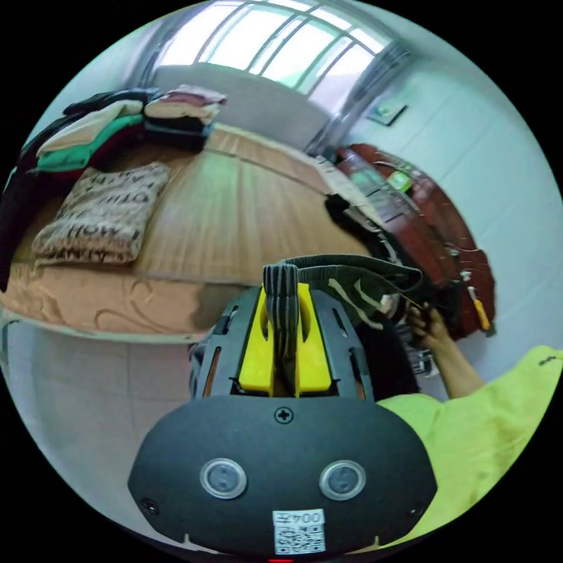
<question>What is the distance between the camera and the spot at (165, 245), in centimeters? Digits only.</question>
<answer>30.7</answer>
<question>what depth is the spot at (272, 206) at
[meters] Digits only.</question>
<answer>0.607</answer>
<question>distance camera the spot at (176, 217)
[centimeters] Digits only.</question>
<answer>35.9</answer>
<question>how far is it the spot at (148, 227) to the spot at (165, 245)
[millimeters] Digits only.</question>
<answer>79</answer>
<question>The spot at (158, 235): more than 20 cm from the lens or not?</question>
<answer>yes</answer>
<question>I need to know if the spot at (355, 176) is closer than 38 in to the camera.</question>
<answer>no</answer>
